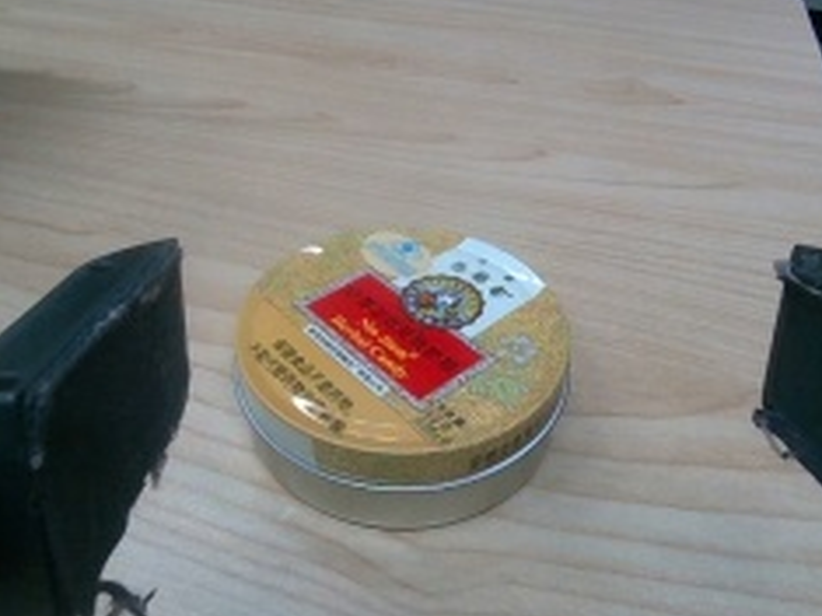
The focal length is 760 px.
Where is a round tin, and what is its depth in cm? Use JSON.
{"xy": [400, 372], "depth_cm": 14.9}
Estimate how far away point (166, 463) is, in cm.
15.8
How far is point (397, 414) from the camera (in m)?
0.14
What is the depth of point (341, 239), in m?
0.18
